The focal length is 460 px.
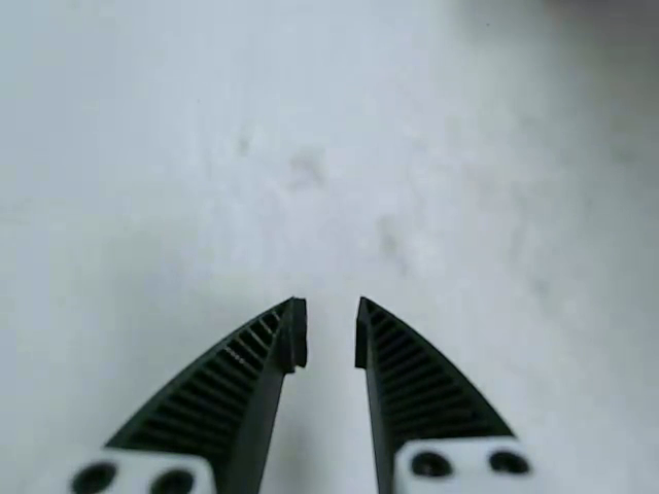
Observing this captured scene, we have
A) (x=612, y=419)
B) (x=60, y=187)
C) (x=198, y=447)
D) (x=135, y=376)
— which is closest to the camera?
(x=198, y=447)

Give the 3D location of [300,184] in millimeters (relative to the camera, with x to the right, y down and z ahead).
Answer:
(-13, -27, 200)

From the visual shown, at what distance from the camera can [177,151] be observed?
0.223 m

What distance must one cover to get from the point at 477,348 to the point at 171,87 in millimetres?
193

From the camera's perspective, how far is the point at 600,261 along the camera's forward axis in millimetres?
160

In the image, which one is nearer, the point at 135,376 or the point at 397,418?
the point at 397,418

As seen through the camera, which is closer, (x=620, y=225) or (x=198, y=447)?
(x=198, y=447)

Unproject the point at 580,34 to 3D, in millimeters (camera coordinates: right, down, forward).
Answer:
(104, -88, 194)

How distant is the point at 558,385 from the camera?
15.0cm

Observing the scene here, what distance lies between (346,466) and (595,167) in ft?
0.457

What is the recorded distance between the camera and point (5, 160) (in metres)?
0.250

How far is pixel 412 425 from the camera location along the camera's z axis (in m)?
0.085

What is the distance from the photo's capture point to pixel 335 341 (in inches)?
6.79

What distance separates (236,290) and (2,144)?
0.172 metres

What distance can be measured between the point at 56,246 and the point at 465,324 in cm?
18.8

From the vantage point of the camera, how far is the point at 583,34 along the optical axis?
194 millimetres

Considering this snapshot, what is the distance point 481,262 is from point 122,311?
0.487 feet

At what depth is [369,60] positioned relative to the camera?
0.216m

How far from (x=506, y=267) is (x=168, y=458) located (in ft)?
0.431

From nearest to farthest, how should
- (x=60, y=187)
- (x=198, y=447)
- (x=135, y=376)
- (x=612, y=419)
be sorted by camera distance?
(x=198, y=447)
(x=612, y=419)
(x=135, y=376)
(x=60, y=187)

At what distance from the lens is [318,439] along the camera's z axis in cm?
16.2

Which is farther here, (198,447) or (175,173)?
(175,173)

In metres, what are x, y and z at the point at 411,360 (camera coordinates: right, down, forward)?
(0.018, 0.026, 0.104)
